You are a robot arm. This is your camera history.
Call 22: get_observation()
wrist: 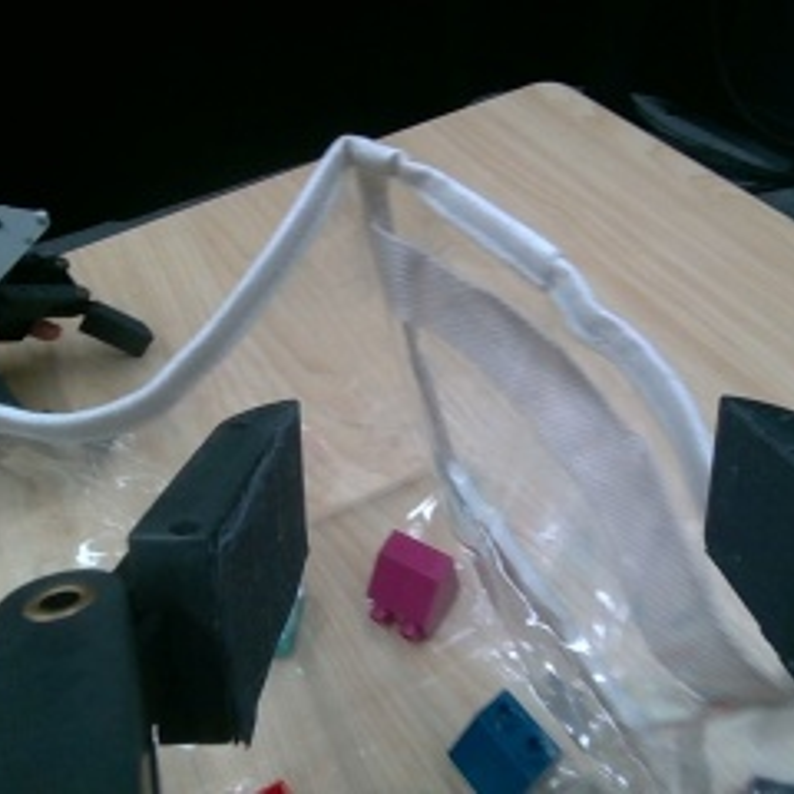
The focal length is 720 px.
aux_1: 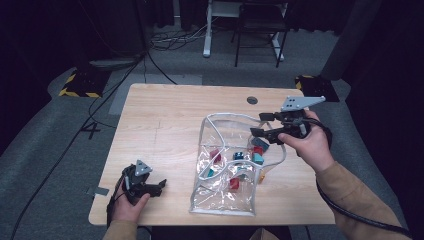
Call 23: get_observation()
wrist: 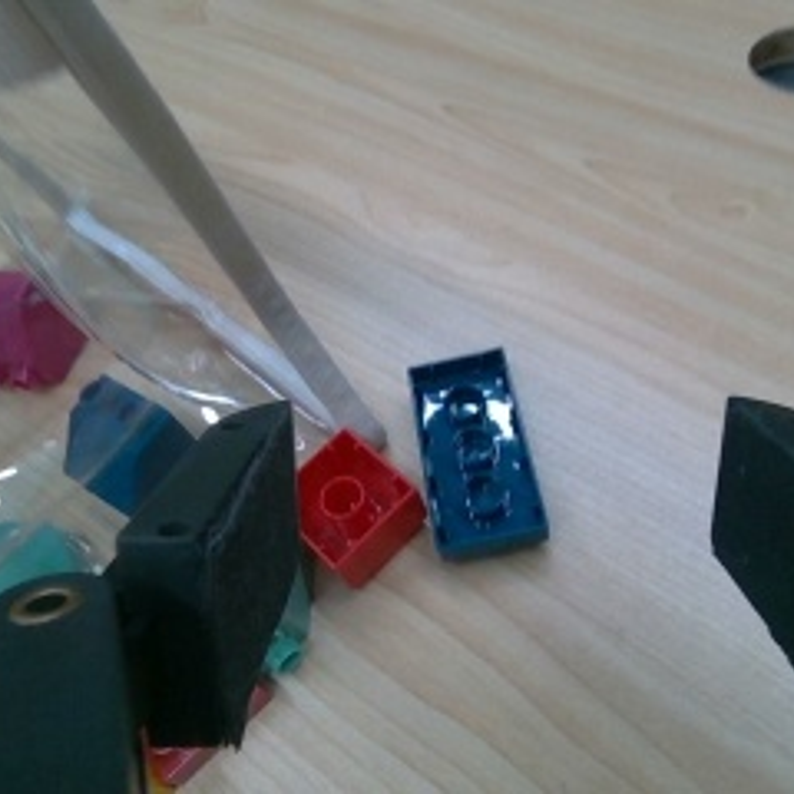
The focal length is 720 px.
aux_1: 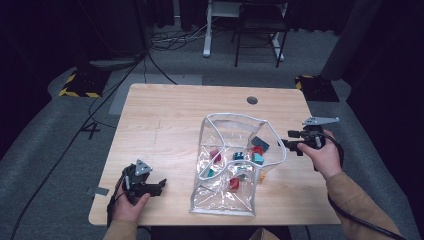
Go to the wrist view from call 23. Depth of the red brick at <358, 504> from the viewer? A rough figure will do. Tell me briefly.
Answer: The camera is 8 in from the red brick at <358, 504>.
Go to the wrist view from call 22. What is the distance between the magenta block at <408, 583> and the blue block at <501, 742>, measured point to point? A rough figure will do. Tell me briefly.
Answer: roughly 3 in
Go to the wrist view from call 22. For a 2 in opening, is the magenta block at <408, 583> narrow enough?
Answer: yes
